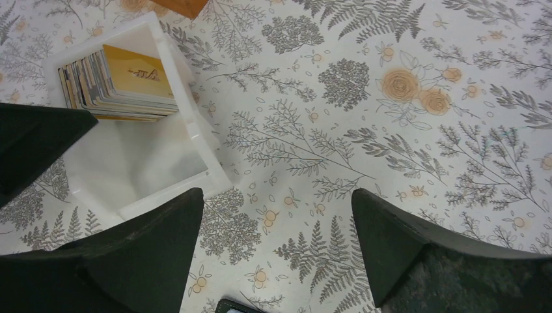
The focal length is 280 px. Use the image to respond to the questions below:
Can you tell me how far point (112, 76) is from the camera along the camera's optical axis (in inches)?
10.15

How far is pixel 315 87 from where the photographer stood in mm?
317

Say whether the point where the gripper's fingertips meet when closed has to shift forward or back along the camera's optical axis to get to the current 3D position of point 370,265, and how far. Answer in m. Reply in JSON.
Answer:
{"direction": "back", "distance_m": 0.029}

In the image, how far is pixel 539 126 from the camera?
0.28 m

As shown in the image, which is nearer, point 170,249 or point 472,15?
point 170,249

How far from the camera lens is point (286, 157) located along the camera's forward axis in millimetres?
303

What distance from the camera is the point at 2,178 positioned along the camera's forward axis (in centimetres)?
17.2

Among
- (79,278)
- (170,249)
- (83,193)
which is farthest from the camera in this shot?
(83,193)

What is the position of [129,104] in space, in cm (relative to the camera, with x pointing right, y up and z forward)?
(-14.7, 5.4, 27.6)

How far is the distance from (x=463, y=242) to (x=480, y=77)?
0.30 m

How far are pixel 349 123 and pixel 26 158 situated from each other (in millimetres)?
273

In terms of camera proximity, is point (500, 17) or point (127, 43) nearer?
point (127, 43)

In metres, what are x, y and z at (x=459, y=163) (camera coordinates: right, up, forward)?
(0.184, -0.004, 0.283)

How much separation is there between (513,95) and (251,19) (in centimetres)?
30.5

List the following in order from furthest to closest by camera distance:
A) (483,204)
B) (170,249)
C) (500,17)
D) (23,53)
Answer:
(23,53) > (500,17) > (483,204) > (170,249)

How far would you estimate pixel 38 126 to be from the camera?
7.37 inches

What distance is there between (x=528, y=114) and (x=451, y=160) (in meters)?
0.09

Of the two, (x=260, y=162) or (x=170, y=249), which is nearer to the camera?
(x=170, y=249)

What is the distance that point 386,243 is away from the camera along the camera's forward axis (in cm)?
10.2

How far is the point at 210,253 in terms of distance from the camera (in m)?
0.29

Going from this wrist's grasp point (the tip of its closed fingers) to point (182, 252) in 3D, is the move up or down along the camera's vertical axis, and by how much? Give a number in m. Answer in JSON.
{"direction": "down", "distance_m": 0.021}

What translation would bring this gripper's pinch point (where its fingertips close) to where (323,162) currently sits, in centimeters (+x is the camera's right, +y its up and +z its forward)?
(4.8, 1.5, 14.8)

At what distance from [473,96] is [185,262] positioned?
0.32 m

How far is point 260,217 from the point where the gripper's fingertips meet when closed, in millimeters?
149

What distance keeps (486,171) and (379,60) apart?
160 millimetres

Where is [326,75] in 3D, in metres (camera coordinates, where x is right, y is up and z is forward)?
(0.054, 0.096, 0.319)

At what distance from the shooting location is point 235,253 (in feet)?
0.94
